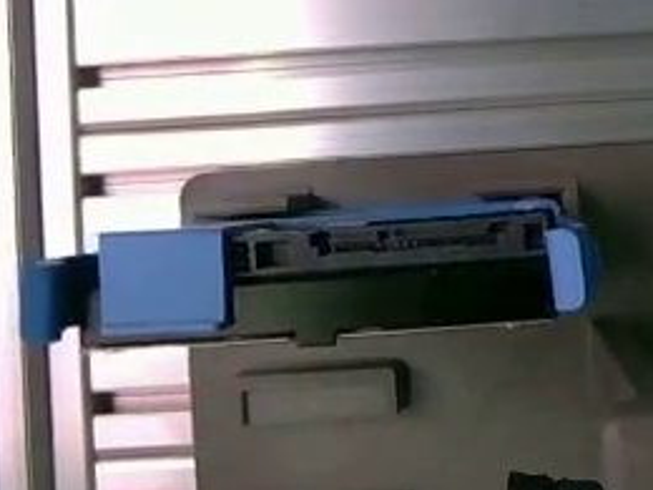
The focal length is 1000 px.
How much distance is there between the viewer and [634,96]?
0.35m

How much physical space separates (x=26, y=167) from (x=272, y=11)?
107mm

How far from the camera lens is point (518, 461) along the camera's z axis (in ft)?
1.17

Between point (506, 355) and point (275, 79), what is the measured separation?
0.429ft

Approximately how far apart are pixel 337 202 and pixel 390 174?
0.069 ft

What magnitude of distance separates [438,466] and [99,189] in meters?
0.16

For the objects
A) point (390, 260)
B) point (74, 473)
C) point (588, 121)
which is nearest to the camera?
point (390, 260)

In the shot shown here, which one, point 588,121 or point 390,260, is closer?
point 390,260

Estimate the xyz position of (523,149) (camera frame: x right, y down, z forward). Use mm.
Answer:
(71, -34, 354)

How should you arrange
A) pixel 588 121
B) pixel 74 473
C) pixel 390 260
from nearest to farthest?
pixel 390 260, pixel 588 121, pixel 74 473

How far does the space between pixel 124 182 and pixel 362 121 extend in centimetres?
9.1

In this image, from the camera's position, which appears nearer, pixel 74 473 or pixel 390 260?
pixel 390 260

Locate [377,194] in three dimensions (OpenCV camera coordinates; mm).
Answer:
(19, -18, 358)

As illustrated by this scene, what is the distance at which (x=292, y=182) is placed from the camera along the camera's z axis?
365mm

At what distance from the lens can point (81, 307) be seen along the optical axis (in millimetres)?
223

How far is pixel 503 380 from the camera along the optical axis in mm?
355

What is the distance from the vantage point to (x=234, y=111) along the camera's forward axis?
1.223 ft

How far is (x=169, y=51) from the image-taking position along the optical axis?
0.38 meters

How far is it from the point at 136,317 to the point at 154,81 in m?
0.18

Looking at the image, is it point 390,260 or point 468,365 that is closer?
point 390,260

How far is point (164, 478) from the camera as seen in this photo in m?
0.39

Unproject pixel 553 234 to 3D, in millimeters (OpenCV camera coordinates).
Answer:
(45, -2, 195)

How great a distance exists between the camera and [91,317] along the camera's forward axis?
0.22 metres
